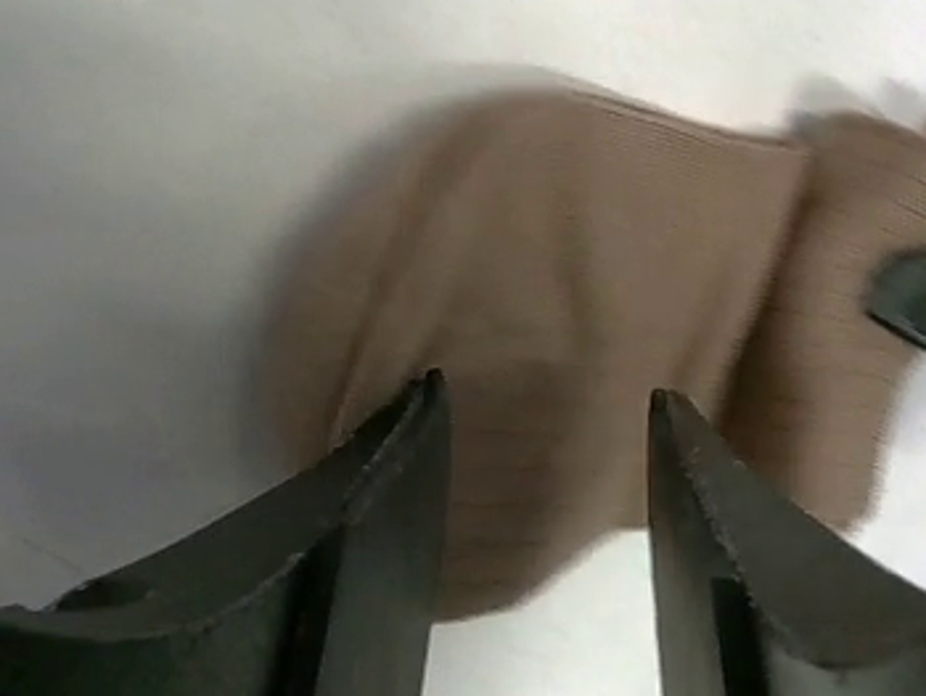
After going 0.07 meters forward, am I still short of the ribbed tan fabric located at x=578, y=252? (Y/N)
N
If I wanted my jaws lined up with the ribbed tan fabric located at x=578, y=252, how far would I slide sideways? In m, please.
Right 0.004 meters
